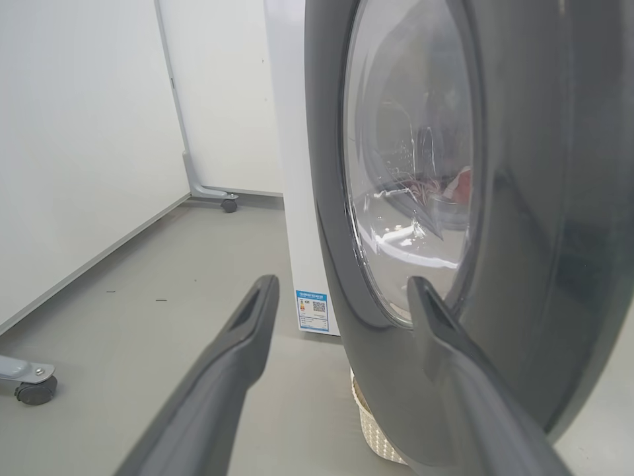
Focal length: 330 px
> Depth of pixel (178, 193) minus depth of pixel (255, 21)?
Roughly 32.0 cm.
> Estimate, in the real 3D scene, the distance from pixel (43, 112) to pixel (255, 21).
Around 52.8 cm, point to point.
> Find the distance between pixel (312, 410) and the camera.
Looks like 54.6 cm.
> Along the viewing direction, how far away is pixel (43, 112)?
I'd estimate 68.4 cm.
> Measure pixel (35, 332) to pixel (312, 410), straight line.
About 66.2 cm apart.
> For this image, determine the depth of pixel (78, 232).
I'd estimate 80.9 cm.
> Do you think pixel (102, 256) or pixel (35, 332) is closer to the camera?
Pixel (35, 332), I think.
